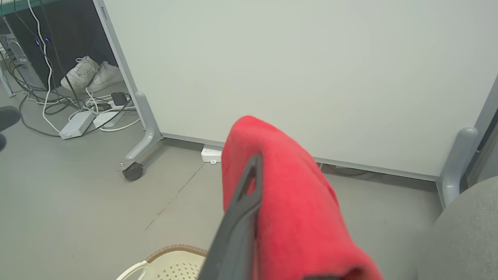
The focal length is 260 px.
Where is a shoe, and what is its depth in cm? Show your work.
Pixel: (81, 74)
Edges: (72, 86), (91, 59)
Apparent size = sqrt((91 - 72)^2 + (86 - 59)^2) = 33 px
Actual size: about 18.7 cm
Distance = focal length * actual size / apparent size = 260 * 18.7 / 33 = 147.3 cm
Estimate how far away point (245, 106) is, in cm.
74.8
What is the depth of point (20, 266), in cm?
63.9
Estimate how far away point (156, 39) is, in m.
0.708
